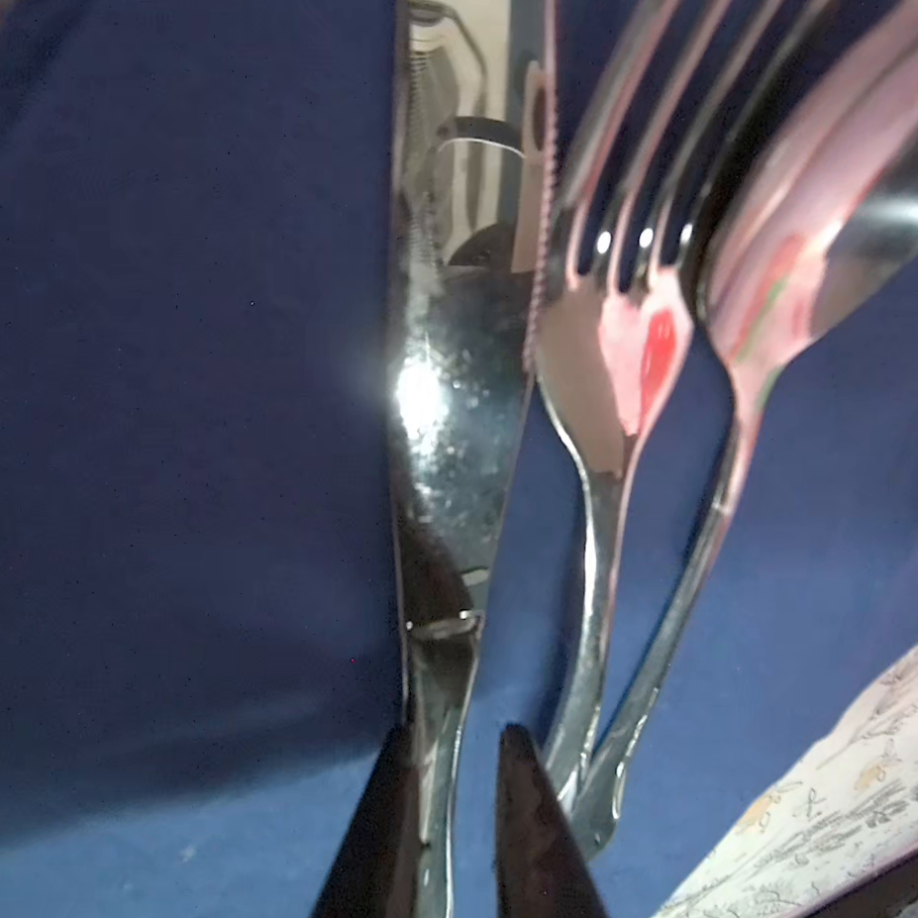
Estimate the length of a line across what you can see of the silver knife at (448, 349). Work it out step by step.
Real span ≈ 1.5 cm
Endpoints: (386, 348), (526, 351)
Apparent span = √((526 - 386)² + (351 - 348)²) = 140 px
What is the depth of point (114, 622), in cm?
6.9
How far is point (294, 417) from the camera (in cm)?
6.6
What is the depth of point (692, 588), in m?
0.108
